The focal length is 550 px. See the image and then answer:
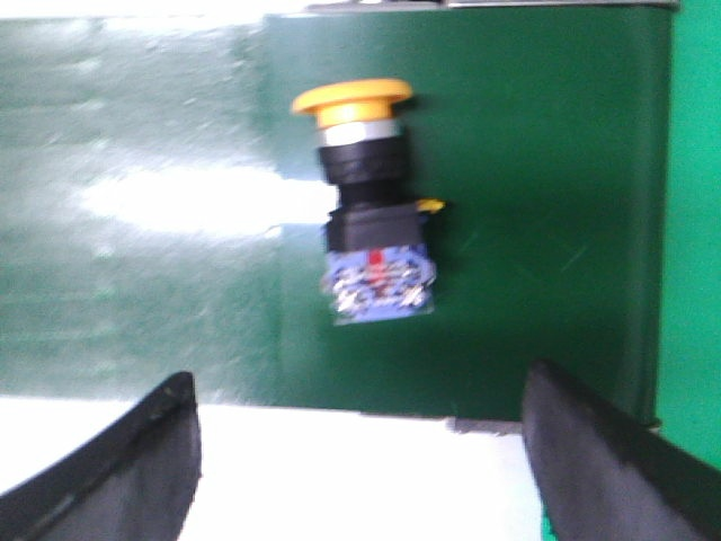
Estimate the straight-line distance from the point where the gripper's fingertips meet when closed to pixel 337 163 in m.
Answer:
0.091

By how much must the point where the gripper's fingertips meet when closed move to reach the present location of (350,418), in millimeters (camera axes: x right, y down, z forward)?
(-6, 48, 159)

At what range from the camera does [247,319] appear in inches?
8.60

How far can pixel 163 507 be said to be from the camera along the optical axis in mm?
93

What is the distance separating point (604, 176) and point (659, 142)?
0.072ft

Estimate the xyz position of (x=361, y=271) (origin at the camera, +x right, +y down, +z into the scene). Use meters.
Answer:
(0.001, 0.004, 0.182)

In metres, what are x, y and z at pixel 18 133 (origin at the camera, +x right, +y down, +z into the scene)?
(-0.130, -0.047, 0.214)

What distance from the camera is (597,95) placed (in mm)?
195

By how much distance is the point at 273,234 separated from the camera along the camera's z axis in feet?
0.703

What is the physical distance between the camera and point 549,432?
0.332 ft

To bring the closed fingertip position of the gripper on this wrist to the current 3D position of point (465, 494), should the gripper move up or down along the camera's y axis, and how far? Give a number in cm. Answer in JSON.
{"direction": "down", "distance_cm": 8.5}

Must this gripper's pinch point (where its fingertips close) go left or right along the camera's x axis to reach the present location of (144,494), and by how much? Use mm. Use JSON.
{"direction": "left", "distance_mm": 36}

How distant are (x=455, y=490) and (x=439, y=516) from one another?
1.5 centimetres

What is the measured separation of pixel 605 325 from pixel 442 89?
4.07 inches

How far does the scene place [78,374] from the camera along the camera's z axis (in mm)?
228

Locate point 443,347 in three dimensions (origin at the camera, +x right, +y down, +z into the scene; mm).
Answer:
(32, 34, 207)

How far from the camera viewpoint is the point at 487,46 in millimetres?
195

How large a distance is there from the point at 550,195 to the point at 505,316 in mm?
46

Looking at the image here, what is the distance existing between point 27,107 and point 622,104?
218mm

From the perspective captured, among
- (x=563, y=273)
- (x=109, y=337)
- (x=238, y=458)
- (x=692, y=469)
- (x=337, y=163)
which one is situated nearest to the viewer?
(x=692, y=469)

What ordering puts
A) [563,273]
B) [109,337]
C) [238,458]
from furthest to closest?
[238,458], [109,337], [563,273]

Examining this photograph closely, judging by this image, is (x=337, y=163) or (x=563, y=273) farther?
(x=563, y=273)

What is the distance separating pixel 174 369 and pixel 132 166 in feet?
0.267

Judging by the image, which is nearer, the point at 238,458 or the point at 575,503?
the point at 575,503

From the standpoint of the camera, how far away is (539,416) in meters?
0.106

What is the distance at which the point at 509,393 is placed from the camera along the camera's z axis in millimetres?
207

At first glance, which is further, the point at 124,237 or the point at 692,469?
the point at 124,237
